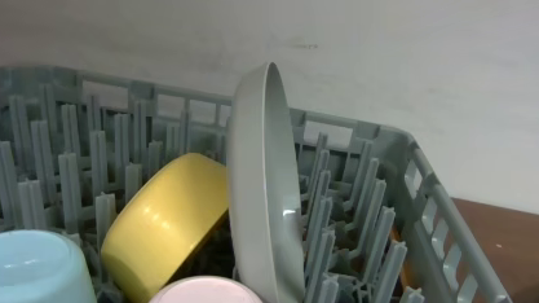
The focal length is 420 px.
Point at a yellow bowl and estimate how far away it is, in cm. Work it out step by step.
Pixel: (169, 216)
Edge pixels: (113, 278), (220, 164)
Apparent span = √((220 − 113)² + (278 − 164)²) = 156 px
Physical span ≈ 10.0 cm
Depth = focal length × physical span / apparent span = 420 × 10.0 / 156 = 26.9 cm
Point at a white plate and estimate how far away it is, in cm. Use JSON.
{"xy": [261, 163], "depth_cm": 20.3}
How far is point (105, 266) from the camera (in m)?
0.265
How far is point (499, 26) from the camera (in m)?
0.527
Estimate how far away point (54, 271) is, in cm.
19.4
